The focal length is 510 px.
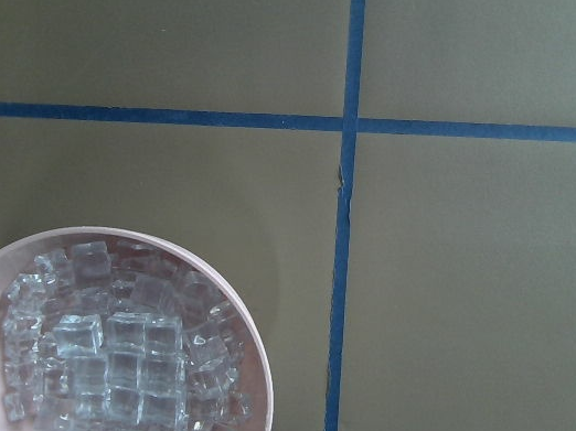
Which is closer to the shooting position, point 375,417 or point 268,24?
point 268,24

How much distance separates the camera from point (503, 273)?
1.232 feet

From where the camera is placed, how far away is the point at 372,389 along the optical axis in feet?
1.273

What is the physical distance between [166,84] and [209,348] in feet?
0.615

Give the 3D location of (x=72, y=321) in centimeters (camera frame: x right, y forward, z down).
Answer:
(-14.1, 33.6, 7.0)

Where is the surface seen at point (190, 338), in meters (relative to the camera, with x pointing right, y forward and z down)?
(-0.064, 0.332, 0.081)

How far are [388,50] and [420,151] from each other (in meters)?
0.075

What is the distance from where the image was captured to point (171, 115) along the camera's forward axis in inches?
14.59

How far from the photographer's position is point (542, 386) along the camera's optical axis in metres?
0.384

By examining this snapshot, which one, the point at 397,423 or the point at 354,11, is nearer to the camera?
the point at 354,11

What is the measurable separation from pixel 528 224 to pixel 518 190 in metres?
0.027

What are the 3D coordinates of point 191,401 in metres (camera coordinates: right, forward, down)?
(-0.065, 0.339, 0.125)

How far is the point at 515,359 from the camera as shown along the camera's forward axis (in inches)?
15.05

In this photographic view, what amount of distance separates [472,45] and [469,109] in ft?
0.144

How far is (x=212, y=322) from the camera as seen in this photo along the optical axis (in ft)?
1.089

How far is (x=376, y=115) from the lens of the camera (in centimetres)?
36.6

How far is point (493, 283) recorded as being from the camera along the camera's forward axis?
14.83 inches

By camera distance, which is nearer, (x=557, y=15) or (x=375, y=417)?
(x=557, y=15)

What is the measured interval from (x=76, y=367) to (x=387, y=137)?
266 mm

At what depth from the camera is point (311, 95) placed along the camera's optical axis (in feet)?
1.201

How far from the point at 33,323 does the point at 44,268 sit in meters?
0.044
